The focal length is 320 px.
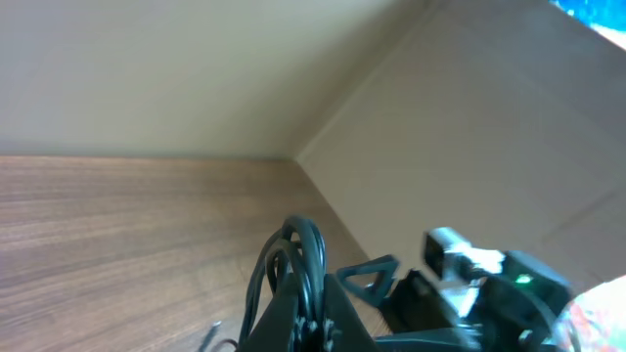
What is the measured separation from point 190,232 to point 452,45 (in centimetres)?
83.2

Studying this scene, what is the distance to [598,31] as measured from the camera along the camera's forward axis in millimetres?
703

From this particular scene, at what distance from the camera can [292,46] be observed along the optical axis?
0.726 m

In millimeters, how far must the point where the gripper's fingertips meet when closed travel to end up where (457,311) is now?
279

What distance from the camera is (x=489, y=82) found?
826 millimetres

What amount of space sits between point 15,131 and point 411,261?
93.6cm

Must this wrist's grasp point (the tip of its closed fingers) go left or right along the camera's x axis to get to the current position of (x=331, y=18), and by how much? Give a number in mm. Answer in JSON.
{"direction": "right", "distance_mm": 41}

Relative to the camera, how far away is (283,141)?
1.024 meters

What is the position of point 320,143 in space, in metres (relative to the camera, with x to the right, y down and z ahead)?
(0.024, -0.119, 1.123)

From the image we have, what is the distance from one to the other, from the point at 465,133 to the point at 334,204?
1.514 ft

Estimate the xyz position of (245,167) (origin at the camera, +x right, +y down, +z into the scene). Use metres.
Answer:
(-0.196, -0.027, 0.922)

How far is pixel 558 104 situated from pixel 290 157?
778 mm

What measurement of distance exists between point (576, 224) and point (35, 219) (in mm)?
1053

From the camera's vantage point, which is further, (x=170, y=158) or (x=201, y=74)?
(x=170, y=158)

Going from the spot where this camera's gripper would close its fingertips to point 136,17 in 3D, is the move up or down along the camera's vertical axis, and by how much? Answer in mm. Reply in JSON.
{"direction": "up", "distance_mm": 278}

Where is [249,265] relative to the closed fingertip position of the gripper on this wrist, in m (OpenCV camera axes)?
(-0.135, 0.155, 0.581)

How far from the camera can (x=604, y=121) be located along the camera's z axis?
69.3cm

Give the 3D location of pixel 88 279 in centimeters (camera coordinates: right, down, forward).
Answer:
(-33.1, 15.0, 46.1)

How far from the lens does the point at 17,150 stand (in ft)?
1.728

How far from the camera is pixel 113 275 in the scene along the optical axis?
0.488m

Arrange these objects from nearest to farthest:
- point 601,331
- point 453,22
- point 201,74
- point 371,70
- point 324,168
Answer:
point 201,74 → point 453,22 → point 371,70 → point 324,168 → point 601,331

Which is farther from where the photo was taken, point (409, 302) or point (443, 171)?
point (443, 171)

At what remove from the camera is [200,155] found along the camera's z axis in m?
0.822

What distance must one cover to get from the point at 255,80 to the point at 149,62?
24.5cm

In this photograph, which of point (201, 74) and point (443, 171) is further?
point (443, 171)

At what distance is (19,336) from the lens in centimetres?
37.4

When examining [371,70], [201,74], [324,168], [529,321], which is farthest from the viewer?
[324,168]
